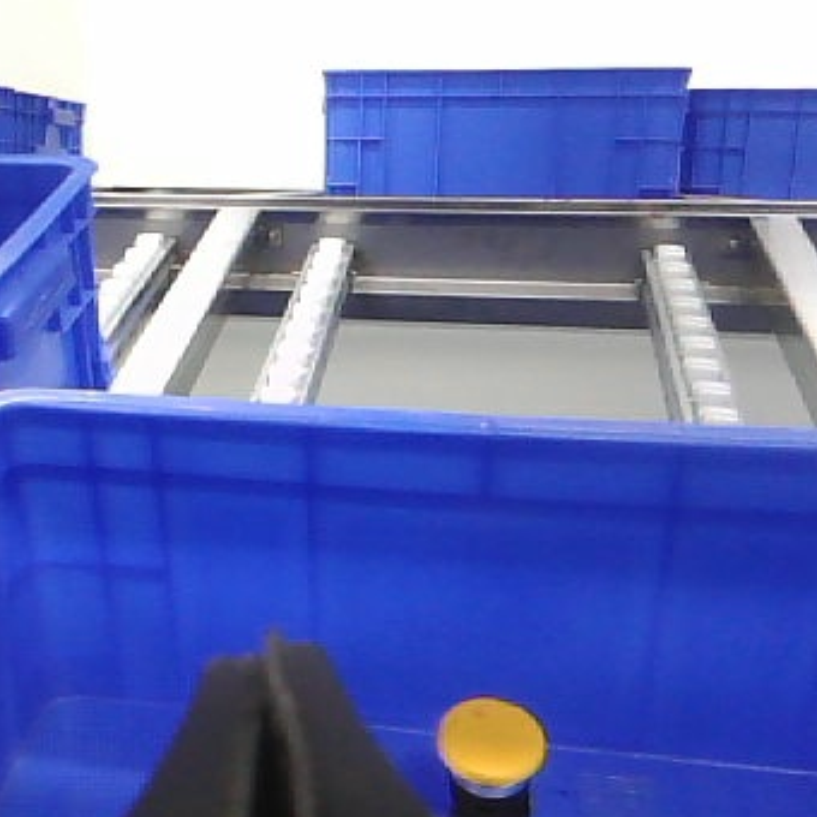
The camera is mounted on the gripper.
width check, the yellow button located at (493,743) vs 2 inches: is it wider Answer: No.
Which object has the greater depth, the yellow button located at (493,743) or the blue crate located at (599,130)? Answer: The blue crate.
